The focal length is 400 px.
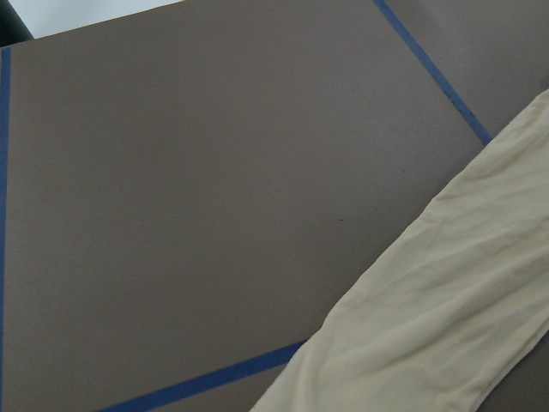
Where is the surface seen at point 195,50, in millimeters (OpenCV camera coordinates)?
(-82, -162, 409)

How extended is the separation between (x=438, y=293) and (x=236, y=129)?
21.1 cm

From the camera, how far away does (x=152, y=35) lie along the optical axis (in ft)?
1.392

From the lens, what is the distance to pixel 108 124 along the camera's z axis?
36.6 cm

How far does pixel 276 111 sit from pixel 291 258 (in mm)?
144

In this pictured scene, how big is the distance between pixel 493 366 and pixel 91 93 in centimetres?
40.3

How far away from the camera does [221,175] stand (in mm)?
331

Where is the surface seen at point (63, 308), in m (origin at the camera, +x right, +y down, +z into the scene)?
(-0.150, 0.071, 0.283)

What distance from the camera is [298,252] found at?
0.963 feet

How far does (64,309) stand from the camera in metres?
0.283

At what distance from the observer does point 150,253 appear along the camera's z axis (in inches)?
11.81

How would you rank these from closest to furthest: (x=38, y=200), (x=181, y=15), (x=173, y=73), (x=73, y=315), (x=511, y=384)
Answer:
1. (x=511, y=384)
2. (x=73, y=315)
3. (x=38, y=200)
4. (x=173, y=73)
5. (x=181, y=15)

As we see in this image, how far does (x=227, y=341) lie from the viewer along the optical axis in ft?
0.872

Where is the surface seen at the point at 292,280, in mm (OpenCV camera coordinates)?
(12, 51, 284)

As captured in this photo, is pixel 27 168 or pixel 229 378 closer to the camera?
pixel 229 378

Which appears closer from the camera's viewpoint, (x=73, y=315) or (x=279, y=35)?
(x=73, y=315)

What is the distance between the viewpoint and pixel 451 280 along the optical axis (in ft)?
0.899

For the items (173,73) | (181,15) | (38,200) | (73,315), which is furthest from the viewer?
(181,15)

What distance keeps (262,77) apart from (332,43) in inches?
3.27

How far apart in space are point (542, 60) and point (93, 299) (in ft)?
1.452

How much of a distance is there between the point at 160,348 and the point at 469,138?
0.958 feet

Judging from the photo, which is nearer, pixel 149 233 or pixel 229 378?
pixel 229 378

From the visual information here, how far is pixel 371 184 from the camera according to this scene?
1.045 ft
